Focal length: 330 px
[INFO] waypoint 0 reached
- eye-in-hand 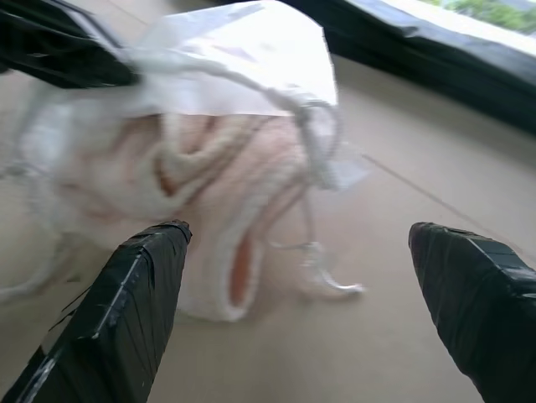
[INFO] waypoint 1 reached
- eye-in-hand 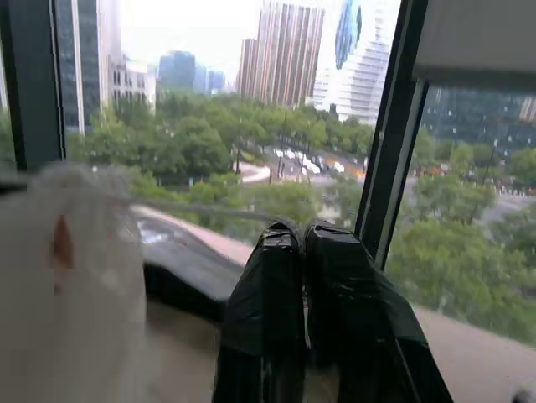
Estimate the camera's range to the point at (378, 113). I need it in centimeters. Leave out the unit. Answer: 74.3
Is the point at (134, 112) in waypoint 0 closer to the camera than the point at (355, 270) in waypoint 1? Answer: nope
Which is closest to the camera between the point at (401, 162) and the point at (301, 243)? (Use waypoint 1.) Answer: point at (301, 243)
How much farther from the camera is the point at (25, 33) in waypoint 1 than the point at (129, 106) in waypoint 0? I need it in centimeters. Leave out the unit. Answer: 73.7
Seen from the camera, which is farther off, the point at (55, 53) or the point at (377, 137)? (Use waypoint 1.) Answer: point at (55, 53)
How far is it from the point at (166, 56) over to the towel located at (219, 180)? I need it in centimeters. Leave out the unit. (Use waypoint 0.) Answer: 5.2
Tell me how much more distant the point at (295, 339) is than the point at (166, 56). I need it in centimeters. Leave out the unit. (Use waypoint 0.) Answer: 3.2
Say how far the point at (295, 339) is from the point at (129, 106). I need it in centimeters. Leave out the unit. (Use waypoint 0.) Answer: 13.0
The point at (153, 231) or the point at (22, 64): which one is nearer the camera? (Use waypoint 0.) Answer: point at (153, 231)
